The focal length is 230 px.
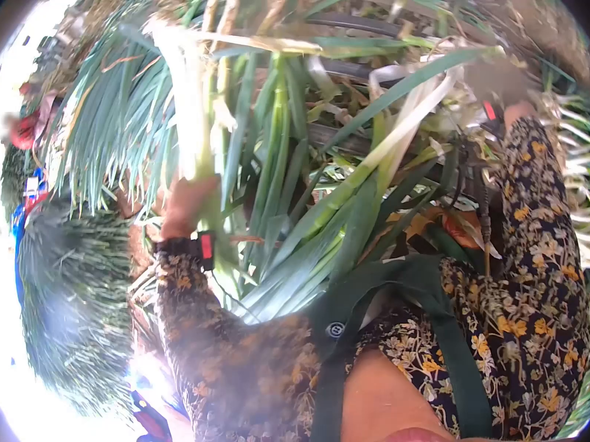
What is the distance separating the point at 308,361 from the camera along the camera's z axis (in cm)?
21.0

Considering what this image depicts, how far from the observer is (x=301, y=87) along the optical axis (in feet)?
1.474

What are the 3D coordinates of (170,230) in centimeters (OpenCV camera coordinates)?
(-20.1, 1.4, 32.9)

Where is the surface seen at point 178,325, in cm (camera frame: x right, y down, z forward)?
(-17.7, 15.6, 28.5)

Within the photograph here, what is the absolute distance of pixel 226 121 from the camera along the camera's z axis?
0.427 m

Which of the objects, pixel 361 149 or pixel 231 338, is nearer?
pixel 231 338

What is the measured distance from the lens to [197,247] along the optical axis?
361 mm

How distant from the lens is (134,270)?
3.586 ft

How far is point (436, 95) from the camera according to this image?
31.2cm

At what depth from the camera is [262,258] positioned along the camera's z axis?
0.432 metres

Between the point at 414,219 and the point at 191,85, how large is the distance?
22.00 inches

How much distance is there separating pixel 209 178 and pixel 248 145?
183 millimetres

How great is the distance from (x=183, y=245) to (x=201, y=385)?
0.743 feet

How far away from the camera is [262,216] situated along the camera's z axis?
464mm

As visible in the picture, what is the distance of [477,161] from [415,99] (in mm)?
173

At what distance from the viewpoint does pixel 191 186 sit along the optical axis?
0.347m

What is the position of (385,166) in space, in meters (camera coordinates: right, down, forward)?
(0.161, -0.099, 0.376)

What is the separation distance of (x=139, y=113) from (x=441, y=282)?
32.69 inches

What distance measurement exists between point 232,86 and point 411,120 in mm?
377
